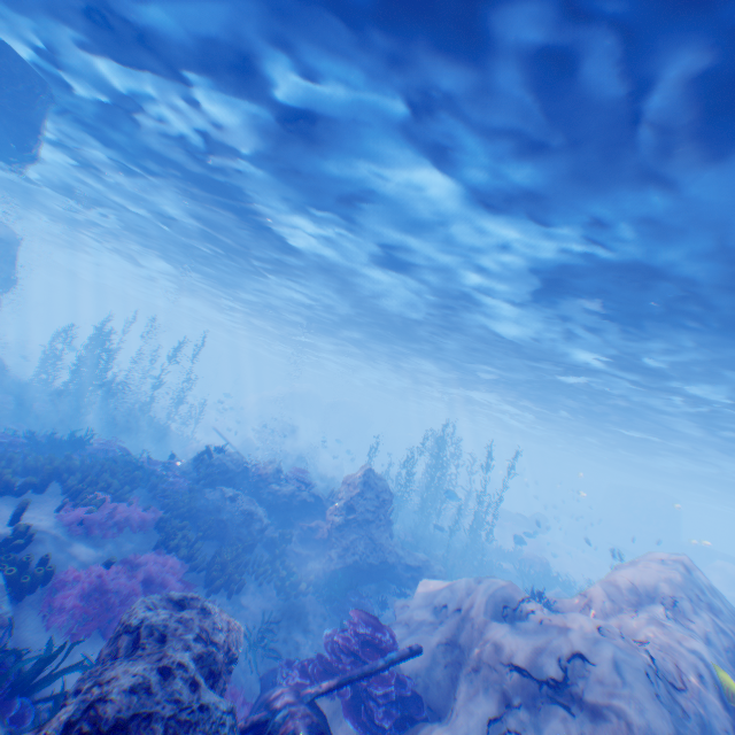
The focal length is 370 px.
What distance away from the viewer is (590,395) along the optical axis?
2289 centimetres

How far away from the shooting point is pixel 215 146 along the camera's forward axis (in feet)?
37.9

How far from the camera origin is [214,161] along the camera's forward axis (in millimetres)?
12359

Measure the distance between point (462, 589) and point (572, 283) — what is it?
987cm

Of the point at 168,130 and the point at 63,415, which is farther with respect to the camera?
the point at 63,415

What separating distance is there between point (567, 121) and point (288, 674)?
1191 cm

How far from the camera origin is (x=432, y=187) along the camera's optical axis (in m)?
9.97

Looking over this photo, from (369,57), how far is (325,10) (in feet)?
3.38

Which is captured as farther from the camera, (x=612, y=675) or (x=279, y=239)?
(x=279, y=239)

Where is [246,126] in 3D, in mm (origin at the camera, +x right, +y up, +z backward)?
(-3359, 6670, -10188)

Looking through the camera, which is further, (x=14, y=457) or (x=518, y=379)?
(x=518, y=379)

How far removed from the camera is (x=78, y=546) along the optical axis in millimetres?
8703

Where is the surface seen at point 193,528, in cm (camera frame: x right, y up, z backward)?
(-585, -542, -1235)

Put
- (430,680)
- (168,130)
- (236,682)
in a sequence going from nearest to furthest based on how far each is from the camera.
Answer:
(430,680) → (236,682) → (168,130)

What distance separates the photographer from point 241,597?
10797mm

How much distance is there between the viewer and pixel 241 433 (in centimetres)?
4344

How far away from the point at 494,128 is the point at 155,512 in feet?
44.9

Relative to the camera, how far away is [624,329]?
539 inches

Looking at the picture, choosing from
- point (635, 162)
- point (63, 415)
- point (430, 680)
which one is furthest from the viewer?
point (63, 415)

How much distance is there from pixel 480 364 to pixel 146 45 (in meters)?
21.8

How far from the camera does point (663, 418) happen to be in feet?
73.3

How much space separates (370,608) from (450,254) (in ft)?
40.3

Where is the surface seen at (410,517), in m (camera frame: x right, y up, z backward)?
(3.16, -11.00, -26.97)
